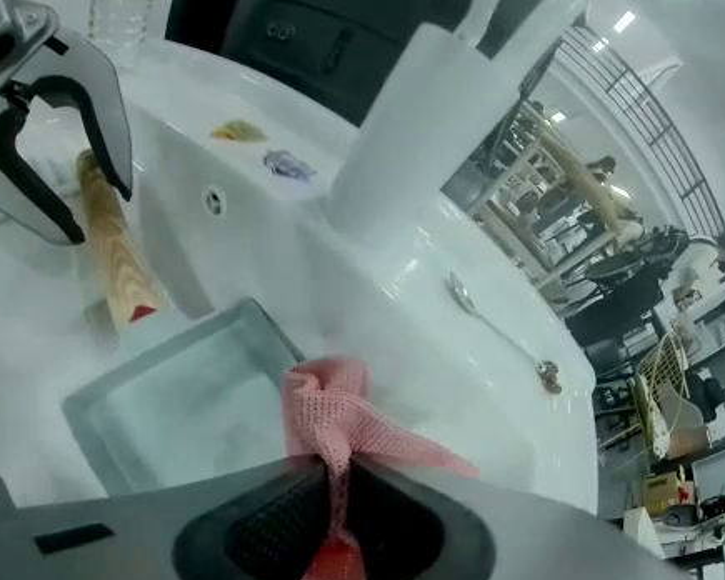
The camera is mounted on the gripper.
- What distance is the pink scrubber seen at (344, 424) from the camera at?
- 3.9 in.
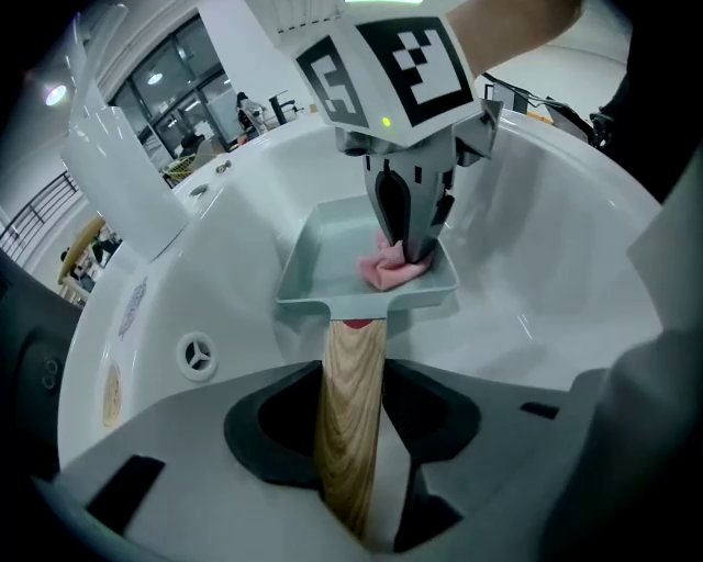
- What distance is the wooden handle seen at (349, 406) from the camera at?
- 2.9 in.
